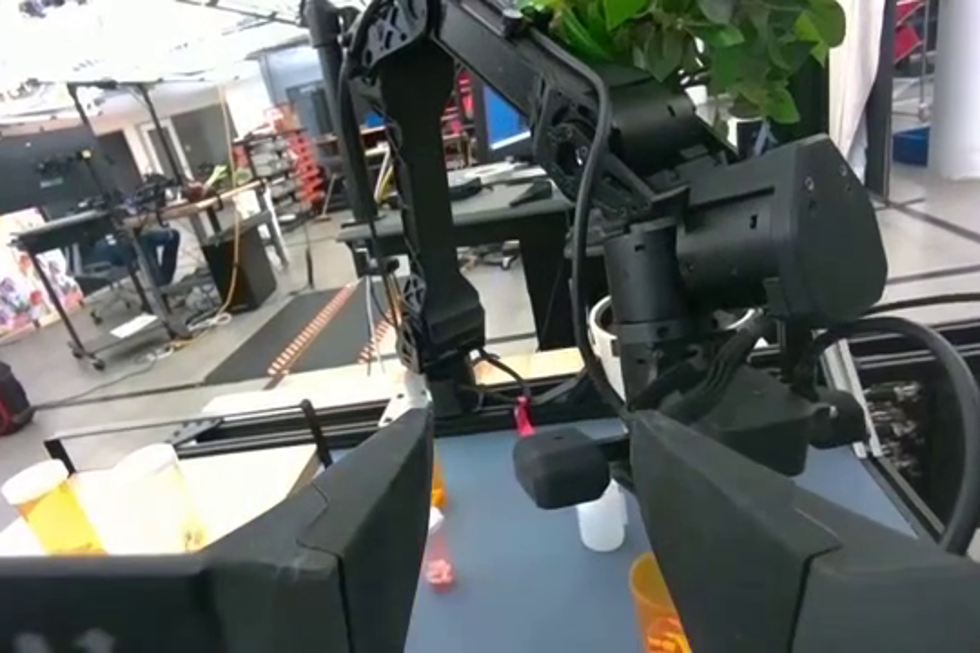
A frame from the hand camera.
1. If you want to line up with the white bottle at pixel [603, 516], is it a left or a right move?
Right.
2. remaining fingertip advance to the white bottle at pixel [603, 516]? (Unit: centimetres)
26.3 cm.
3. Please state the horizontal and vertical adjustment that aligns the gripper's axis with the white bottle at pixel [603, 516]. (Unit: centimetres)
Right 7.9 cm, then down 21.9 cm.
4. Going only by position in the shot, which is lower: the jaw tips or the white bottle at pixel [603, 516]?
The white bottle at pixel [603, 516].
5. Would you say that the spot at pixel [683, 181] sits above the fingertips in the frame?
Yes.
